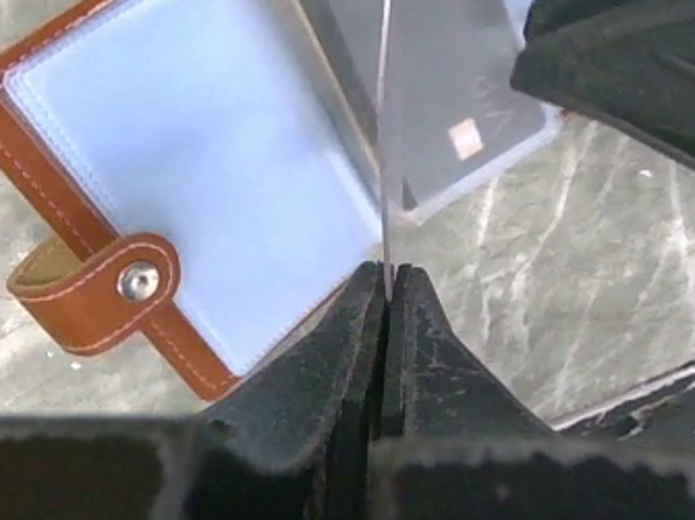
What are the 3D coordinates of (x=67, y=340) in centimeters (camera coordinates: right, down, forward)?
(-6.3, 1.8, 19.3)

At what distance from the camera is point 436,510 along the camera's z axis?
3.3 centimetres

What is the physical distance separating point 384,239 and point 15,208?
0.097 m

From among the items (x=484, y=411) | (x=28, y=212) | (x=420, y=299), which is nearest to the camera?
(x=484, y=411)

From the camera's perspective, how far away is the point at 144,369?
0.789ft

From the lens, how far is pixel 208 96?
0.197 meters

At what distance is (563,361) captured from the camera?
0.979ft

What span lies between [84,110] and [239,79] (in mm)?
37

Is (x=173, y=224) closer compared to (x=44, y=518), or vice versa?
(x=44, y=518)

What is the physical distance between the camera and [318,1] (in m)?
0.208

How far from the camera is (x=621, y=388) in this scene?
0.315m

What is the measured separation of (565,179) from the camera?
0.875 ft

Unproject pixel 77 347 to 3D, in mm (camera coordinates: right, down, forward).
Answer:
(-61, 19, 193)

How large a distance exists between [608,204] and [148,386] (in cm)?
16.2

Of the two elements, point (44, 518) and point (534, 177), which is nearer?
point (44, 518)

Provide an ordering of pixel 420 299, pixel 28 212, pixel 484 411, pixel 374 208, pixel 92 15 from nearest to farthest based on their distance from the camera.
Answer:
pixel 484 411, pixel 420 299, pixel 92 15, pixel 28 212, pixel 374 208

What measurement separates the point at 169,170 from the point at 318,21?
5.5 centimetres

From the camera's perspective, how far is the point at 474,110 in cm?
23.3

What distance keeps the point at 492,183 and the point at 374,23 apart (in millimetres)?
69

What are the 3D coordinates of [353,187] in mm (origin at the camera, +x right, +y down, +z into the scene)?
(2, -21, 229)

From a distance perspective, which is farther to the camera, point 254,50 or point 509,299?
point 509,299

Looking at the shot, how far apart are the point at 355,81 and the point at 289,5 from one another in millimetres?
28

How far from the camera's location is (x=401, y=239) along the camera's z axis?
25.3cm
